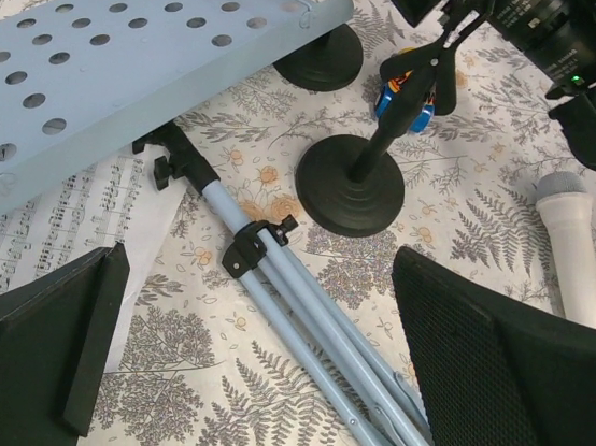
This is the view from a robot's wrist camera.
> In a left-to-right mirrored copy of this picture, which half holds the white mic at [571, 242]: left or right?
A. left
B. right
A
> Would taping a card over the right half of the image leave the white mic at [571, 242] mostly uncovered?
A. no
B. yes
A
